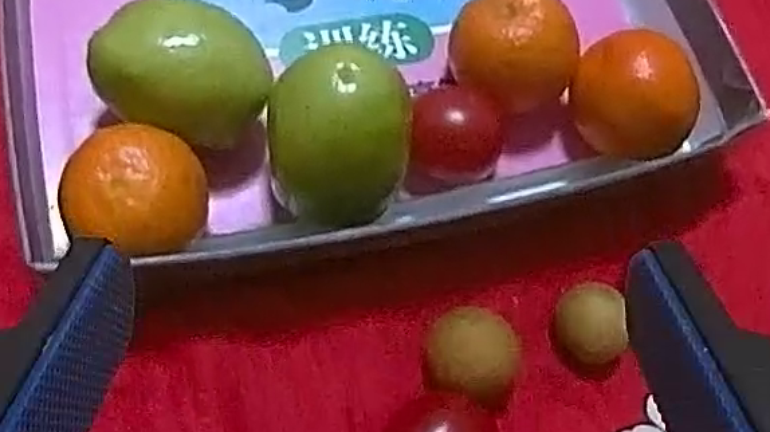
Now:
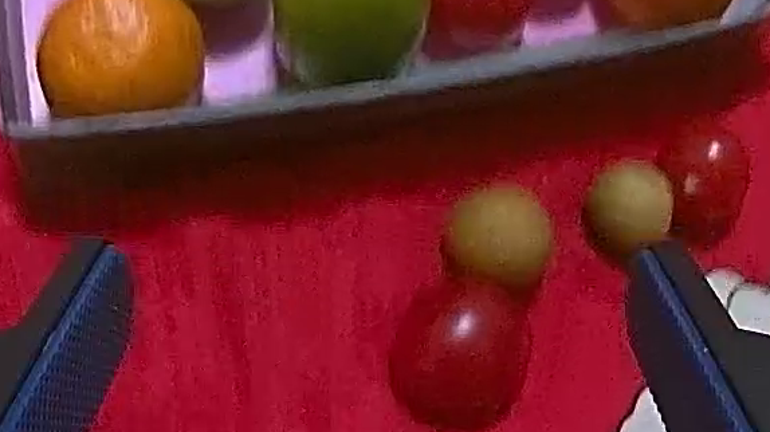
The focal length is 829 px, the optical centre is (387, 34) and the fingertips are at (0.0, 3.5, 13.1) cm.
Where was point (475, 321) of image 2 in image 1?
[450, 429]
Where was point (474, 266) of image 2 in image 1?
[450, 380]
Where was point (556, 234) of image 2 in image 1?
[524, 350]
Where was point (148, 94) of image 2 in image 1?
[158, 235]
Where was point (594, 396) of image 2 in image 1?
out of view
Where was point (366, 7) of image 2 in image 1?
[353, 157]
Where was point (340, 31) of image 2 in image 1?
[329, 178]
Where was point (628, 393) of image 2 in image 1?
out of view
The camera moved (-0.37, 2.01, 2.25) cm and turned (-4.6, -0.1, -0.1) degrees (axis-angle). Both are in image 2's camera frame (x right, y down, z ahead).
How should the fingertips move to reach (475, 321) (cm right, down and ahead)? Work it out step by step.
Same point in image 1: (450, 429)
Lens distortion: too large to triangulate
Estimated depth ≈ 17.7 cm
Right of the camera ≈ 2.0 cm
Down from the camera ≈ 6.4 cm
Offset = (right, down, depth) − fingertips = (2.0, 6.4, 17.7) − (0.0, 3.5, 13.1) = (2.0, 2.9, 4.6) cm
Between the fingers? no
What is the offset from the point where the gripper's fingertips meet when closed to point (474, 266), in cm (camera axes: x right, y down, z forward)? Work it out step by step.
Same point in image 1: (450, 380)
Lens distortion: too large to triangulate
Estimated depth ≈ 18.9 cm
Right of the camera ≈ 2.0 cm
Down from the camera ≈ 5.5 cm
Offset = (right, down, depth) − fingertips = (2.0, 5.5, 18.9) − (0.0, 3.5, 13.1) = (2.0, 2.0, 5.8) cm
Between the fingers? no
